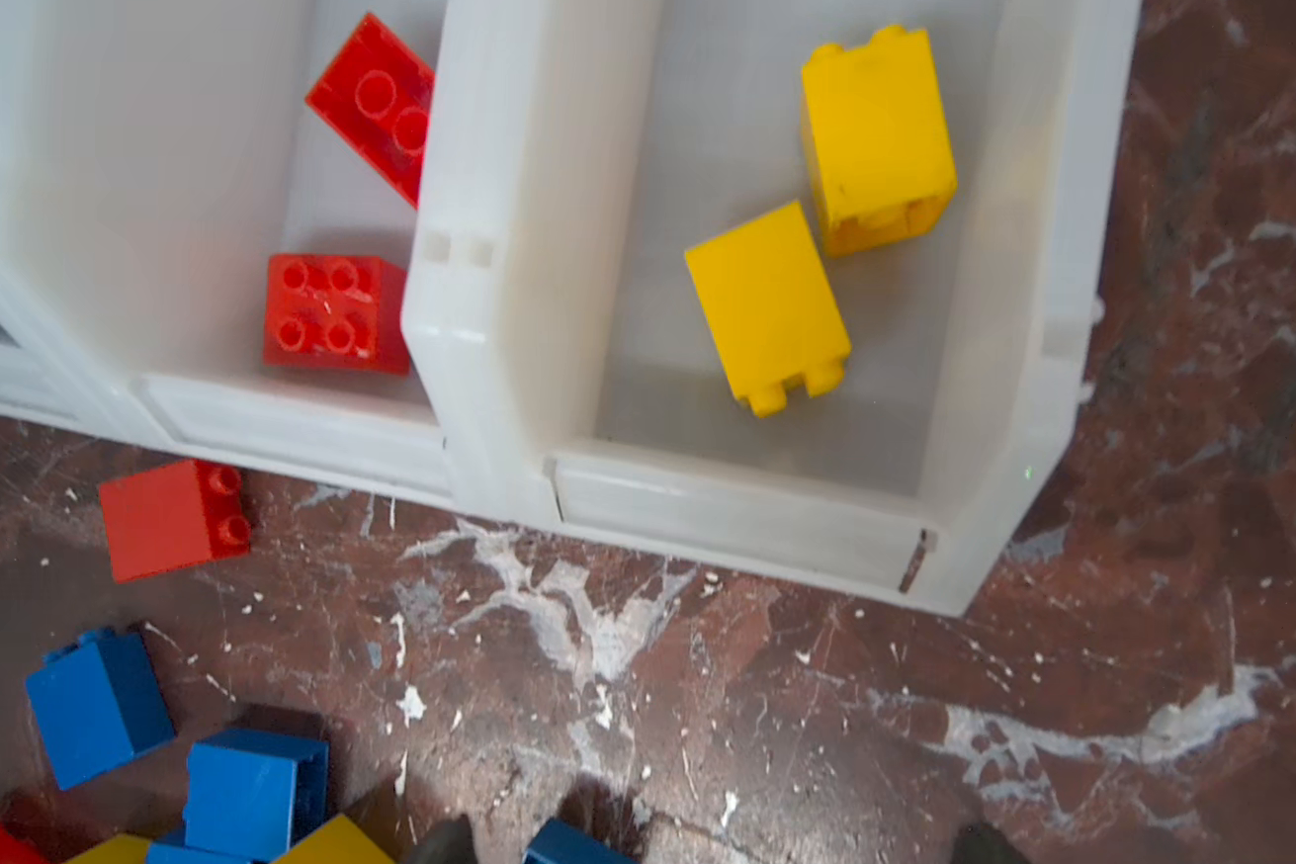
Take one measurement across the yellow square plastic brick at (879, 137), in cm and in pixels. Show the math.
Actual span ≈ 3.5 cm
Opposite edges: (805, 152), (945, 124)
Span in the image = √((945 − 805)² + (152 − 124)²) = 143 px
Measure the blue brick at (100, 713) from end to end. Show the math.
Actual span ≈ 4.1 cm
Opposite edges: (76, 644), (119, 766)
Span in the image = √((119 − 76)² + (766 − 644)²) = 129 px
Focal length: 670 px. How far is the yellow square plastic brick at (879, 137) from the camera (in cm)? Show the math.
Depth = focal length × actual span / span in the image = 670 × 3.5 / 143 = 16.4 cm
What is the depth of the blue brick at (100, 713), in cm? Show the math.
Depth = focal length × actual span / span in the image = 670 × 4.1 / 129 = 21.3 cm
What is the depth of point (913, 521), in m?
0.156
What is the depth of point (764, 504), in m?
0.161
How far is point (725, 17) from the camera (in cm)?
20.4
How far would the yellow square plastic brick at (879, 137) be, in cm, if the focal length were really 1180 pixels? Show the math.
Depth = focal length × actual span / span in the image = 1180 × 3.5 / 143 = 28.9 cm
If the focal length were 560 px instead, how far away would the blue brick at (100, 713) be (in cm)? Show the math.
Depth = focal length × actual span / span in the image = 560 × 4.1 / 129 = 17.8 cm
